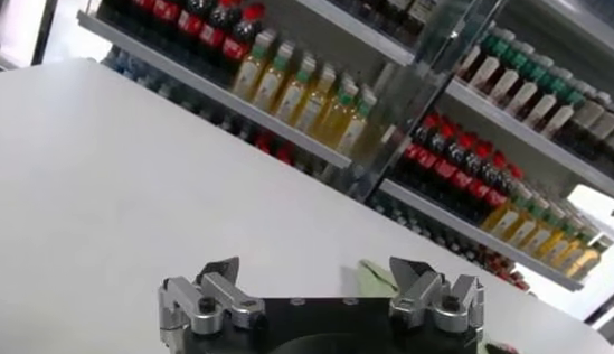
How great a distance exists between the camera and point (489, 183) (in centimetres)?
121.5

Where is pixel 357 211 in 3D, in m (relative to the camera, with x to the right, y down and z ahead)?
(0.089, 0.061, 0.662)

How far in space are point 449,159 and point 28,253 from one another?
1.14 metres

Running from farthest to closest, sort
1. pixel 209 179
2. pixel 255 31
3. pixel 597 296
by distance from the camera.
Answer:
pixel 597 296 → pixel 255 31 → pixel 209 179

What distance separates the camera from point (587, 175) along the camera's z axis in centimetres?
121.9

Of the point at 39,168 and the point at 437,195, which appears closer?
the point at 39,168

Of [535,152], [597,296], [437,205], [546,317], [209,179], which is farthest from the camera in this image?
[597,296]

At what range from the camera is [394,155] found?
1047 mm

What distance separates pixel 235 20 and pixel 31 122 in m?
0.76

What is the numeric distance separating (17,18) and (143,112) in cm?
158.9

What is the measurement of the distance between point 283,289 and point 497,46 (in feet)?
3.45

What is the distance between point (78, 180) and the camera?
13.75 inches

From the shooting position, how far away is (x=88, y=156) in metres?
0.39

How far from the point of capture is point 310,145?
1119 mm

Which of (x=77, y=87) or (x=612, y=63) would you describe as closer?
(x=77, y=87)

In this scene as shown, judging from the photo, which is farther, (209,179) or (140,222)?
(209,179)

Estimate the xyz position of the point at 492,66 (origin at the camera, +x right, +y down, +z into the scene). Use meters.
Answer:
(0.548, -0.326, 1.103)

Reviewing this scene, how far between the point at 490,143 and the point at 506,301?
2.848 ft

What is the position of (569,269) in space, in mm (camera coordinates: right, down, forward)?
(938, 329, 1341)

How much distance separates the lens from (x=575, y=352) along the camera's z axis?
654 millimetres

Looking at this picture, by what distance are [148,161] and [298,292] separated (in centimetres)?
23.7

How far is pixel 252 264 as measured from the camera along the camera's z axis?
15.24 inches

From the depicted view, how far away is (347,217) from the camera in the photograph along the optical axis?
0.62 meters
